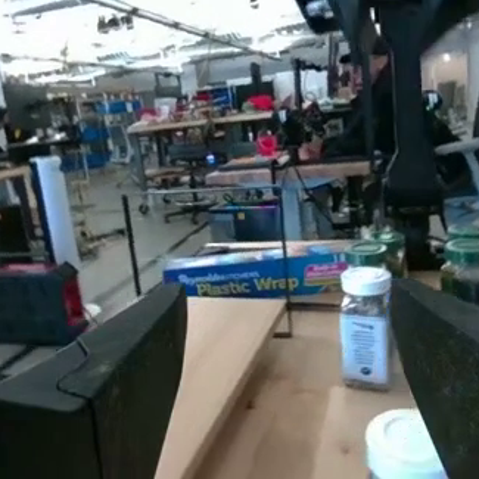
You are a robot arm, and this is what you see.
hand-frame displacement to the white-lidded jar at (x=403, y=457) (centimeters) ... 5.8 to the right, then 11.6 down, then 6.5 forward
